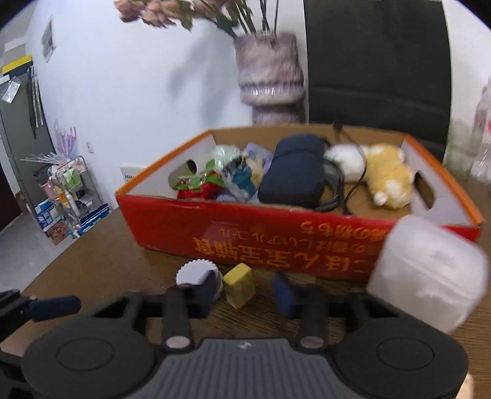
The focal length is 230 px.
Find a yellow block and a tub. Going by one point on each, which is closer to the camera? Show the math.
Yellow block: at (239, 285), depth ≈ 15.5 cm
Tub: at (427, 273), depth ≈ 8.1 cm
Comparison: 8.1 < 15.5
Closer to the camera: tub
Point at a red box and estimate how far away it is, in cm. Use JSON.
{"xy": [245, 233], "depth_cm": 16.5}
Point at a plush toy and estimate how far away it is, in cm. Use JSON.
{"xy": [387, 175], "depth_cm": 21.9}
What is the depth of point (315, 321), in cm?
6.7
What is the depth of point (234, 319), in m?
0.160
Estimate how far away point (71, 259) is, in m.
0.238
